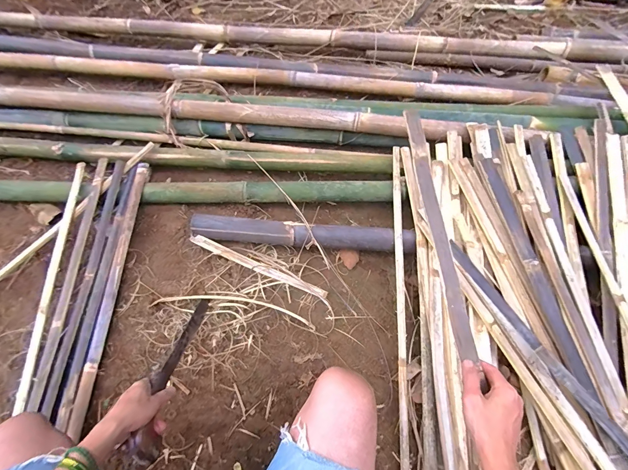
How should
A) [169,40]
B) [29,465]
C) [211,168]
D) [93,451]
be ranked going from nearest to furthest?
[93,451] < [29,465] < [211,168] < [169,40]

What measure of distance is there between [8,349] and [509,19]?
227.1 centimetres

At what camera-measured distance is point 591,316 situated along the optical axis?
0.76 meters

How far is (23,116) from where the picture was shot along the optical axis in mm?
1061

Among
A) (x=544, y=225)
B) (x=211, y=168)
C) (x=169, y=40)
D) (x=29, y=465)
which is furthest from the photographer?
(x=169, y=40)

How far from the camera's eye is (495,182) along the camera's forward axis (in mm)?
836

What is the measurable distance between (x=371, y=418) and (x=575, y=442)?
0.50 meters

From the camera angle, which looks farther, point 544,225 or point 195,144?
point 195,144

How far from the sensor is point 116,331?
800mm

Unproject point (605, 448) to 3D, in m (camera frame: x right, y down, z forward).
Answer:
(0.599, 0.439, 0.625)

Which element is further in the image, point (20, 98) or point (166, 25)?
point (166, 25)

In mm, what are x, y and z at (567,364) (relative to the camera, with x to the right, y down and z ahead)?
(568, 289, 680)

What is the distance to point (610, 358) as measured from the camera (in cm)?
72.6

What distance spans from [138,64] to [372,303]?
52.06 inches

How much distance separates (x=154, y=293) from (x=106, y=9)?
5.449 feet

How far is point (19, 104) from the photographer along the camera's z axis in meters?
1.09

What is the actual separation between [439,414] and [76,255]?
1022 mm

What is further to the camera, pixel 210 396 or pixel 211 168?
pixel 211 168

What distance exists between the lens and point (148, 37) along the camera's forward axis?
142.6 centimetres

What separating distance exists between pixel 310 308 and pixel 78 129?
1.02 metres

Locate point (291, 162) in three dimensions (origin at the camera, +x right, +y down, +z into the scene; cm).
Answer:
(-7.0, -22.7, 96.0)

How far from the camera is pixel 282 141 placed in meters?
1.07

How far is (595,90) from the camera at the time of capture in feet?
3.57
